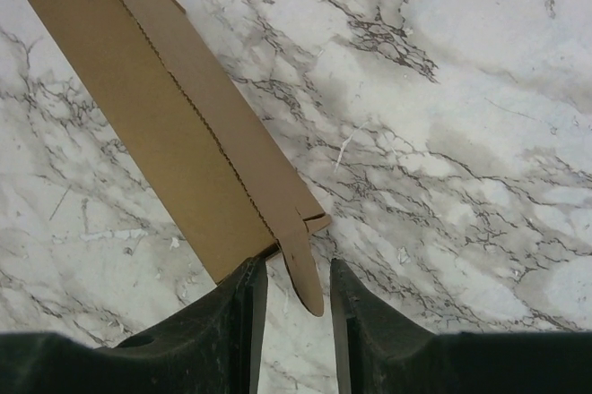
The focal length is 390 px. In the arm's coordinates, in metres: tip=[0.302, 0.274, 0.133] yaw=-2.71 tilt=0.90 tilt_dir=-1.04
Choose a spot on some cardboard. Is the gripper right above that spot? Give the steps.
Cardboard: at (228, 194)
Going straight down, the gripper lands at: (326, 248)
Error right in the image ≈ -0.034 m
Error up in the image ≈ 0.030 m
Image right, in the arm's axes = (cos(yaw), sin(yaw)) = (cos(-2.71), sin(-2.71)) = (-0.908, -0.418)
Image up, in the arm's axes = (-sin(yaw), cos(yaw)) = (0.418, -0.908)
Move = error right * image right + error up * image up = -0.034 * (-0.908, -0.418) + 0.030 * (0.418, -0.908) = (0.043, -0.013) m
Goal = tip + move = (0.302, 0.274) + (0.043, -0.013) = (0.345, 0.261) m
Length of the move = sqrt(0.043^2 + (-0.013)^2) = 0.045 m
Lined up (within 0.02 m)? 0.045 >= 0.02, so no
